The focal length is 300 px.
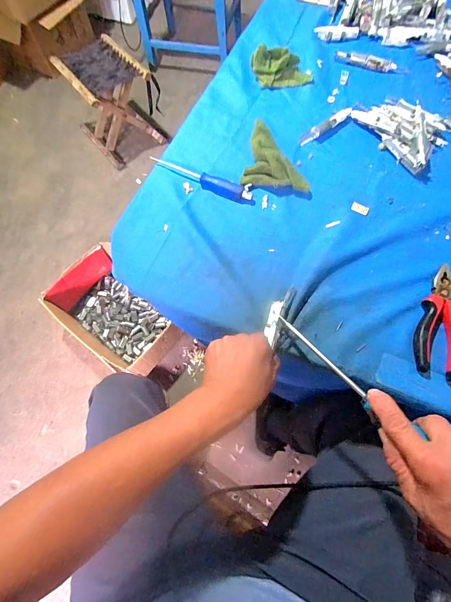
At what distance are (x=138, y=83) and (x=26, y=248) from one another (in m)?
0.993

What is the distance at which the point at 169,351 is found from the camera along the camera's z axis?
1.020 m

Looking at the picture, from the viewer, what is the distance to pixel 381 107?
21.80 inches

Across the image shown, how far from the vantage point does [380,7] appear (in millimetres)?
642

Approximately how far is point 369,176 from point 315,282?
23.1cm

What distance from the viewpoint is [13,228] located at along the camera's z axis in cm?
124.1

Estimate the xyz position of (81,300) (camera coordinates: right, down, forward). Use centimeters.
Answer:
(-50.4, -0.1, 105.6)

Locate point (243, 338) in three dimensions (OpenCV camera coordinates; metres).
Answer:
(0.022, 0.045, 0.355)

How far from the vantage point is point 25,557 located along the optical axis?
21.0 cm

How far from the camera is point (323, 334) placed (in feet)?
1.322

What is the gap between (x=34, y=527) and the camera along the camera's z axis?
0.221 m

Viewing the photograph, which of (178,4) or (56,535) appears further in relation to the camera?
(178,4)

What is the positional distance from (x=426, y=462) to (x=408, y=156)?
46.9 cm

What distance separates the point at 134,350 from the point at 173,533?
0.671 m

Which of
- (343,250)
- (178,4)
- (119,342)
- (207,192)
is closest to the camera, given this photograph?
(343,250)

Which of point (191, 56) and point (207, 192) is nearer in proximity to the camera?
point (207, 192)

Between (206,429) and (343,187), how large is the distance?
0.432m

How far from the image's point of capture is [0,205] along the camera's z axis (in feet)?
4.263

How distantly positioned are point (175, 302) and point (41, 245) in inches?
42.04

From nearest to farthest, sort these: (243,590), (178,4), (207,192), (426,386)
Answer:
1. (243,590)
2. (426,386)
3. (207,192)
4. (178,4)

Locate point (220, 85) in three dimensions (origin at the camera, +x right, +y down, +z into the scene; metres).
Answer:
(-0.011, -0.421, 0.590)

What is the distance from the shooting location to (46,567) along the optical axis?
214mm

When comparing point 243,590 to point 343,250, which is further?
point 343,250
